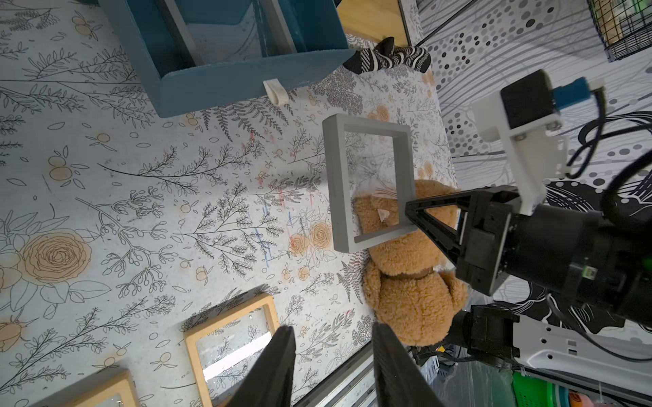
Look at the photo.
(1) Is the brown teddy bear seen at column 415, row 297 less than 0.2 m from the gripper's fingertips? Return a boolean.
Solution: false
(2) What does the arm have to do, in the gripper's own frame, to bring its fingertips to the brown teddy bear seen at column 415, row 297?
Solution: right 0.128 m, down 0.183 m, forward 0.184 m
